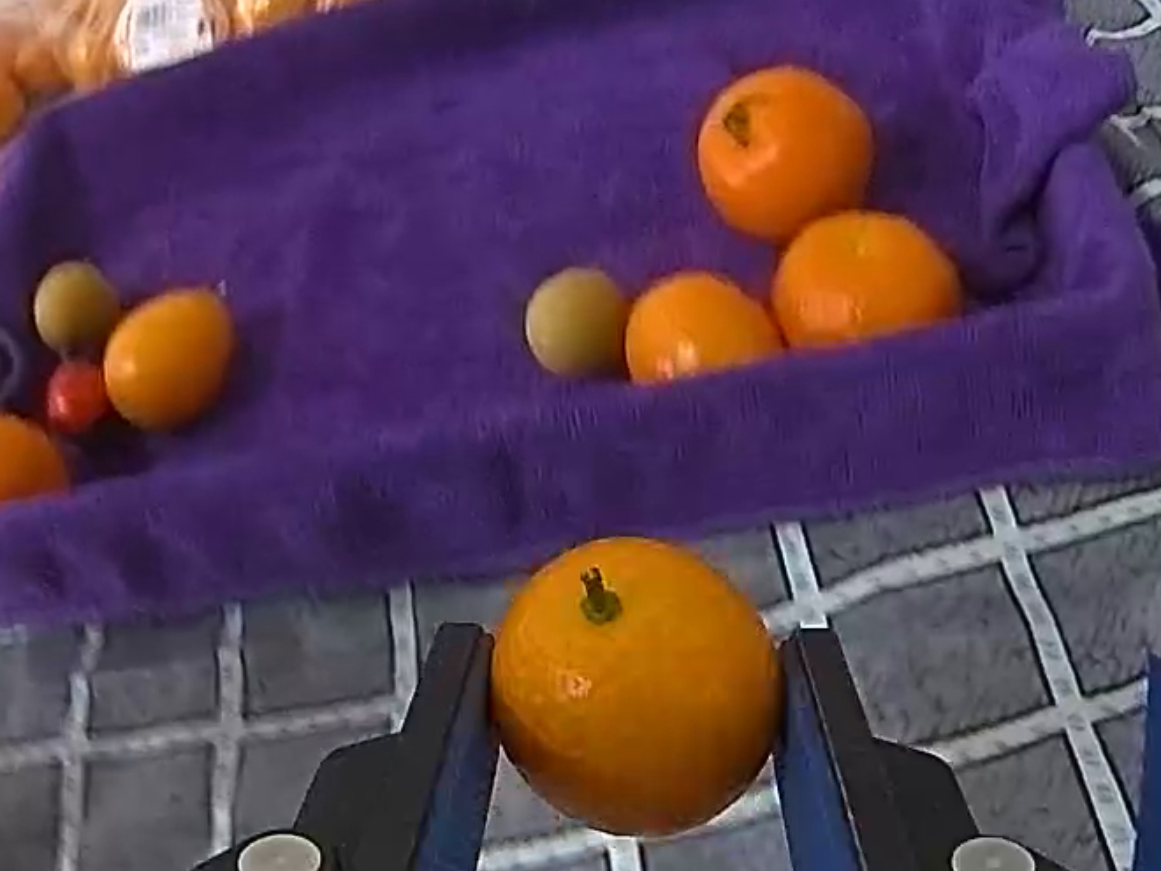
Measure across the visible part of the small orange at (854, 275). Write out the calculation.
True size ≈ 3.7 cm
Edges: (772, 295), (945, 254)
Size in pixels = √((945 - 772)² + (295 - 254)²) = 178 px
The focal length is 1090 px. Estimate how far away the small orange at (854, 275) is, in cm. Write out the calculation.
Depth = focal length · true size / size in pixels = 1090 · 3.7 / 178 = 22.7 cm
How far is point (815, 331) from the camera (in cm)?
21.7
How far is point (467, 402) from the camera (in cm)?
25.6
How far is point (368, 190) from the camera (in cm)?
32.5
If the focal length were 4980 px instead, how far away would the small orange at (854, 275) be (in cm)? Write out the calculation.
Depth = focal length · true size / size in pixels = 4980 · 3.7 / 178 = 103.5 cm
